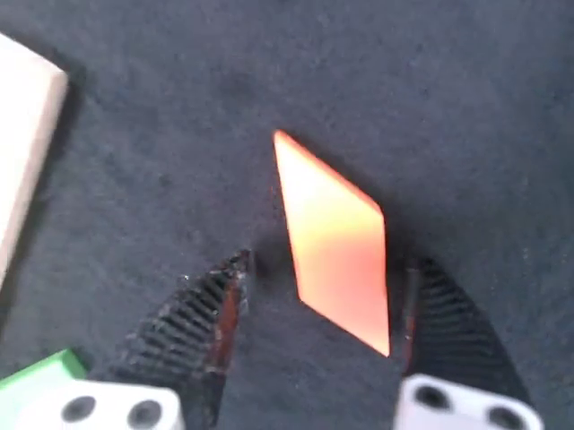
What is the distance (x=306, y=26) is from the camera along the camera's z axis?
0.310 feet

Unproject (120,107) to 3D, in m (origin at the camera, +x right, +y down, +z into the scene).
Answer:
(-0.040, -0.025, 0.102)

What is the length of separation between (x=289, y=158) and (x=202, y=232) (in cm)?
3.5

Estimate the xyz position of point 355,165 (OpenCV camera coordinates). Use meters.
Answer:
(0.020, -0.012, 0.108)

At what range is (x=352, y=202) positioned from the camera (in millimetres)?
105

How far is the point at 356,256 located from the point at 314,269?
0.012m

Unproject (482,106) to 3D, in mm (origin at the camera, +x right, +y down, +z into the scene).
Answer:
(50, -25, 102)

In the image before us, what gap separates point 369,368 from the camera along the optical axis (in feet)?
0.452

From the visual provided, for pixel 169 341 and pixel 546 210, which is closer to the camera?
pixel 169 341

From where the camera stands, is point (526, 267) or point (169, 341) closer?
point (169, 341)

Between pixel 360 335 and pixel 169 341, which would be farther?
pixel 360 335

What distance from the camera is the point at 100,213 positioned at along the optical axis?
11.5 centimetres

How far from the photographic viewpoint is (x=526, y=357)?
136 millimetres

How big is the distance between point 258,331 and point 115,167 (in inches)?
2.62

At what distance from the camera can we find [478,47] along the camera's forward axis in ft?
0.316

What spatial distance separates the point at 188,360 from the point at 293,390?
0.223 ft

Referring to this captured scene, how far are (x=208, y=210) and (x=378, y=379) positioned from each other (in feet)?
0.272

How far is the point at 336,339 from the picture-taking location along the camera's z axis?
0.436 feet

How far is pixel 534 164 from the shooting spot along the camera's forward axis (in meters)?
0.108

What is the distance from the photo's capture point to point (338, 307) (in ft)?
0.394

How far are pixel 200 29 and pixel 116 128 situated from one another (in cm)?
3.3
